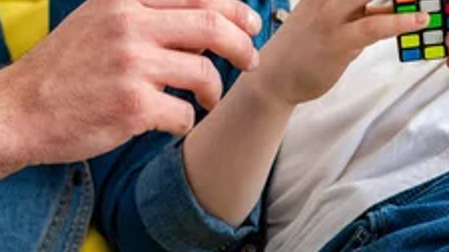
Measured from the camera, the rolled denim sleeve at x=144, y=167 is 4.6 feet away.
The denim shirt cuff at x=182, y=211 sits 4.3 feet from the camera.
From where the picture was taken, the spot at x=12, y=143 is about 3.8 feet away.
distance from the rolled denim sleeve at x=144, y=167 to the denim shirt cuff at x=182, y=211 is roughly 0.3 feet
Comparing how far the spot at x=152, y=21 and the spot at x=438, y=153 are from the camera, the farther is the spot at x=438, y=153.
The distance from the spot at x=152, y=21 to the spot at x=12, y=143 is 0.4 feet.
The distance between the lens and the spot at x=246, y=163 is 4.2 feet.
